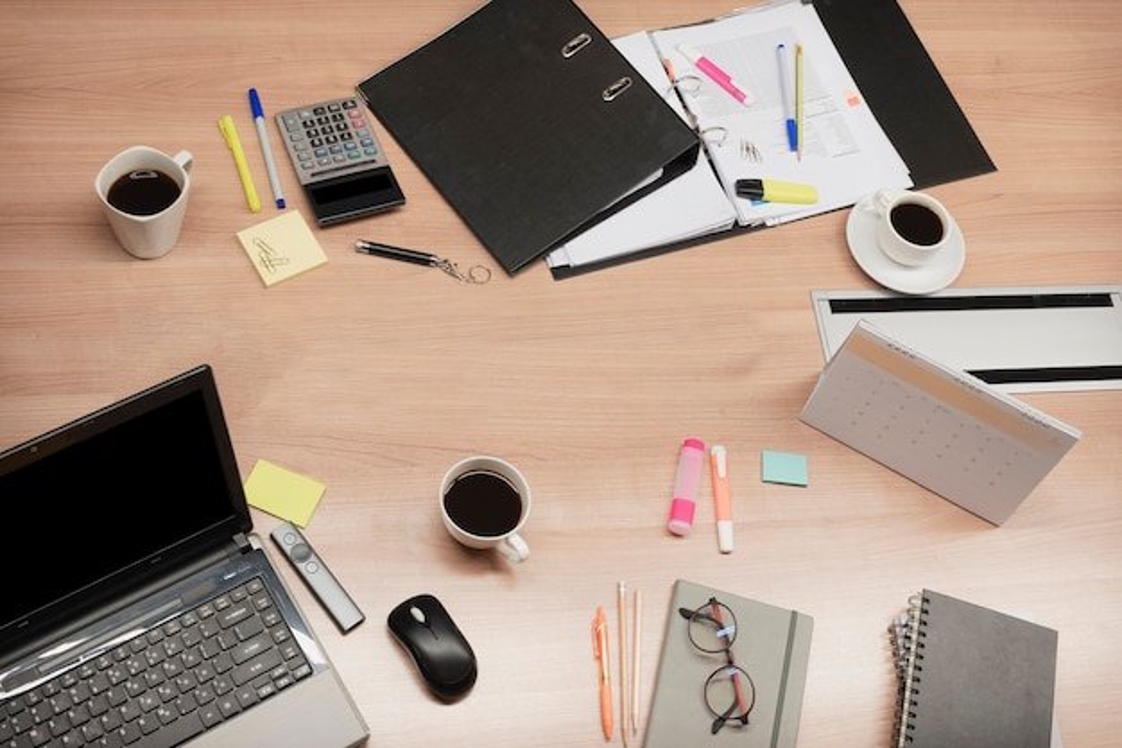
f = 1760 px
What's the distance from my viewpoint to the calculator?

178 cm

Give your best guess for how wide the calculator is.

9 cm

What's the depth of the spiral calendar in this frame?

163 cm

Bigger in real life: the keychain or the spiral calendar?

The spiral calendar

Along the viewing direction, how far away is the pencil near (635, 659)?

157 cm

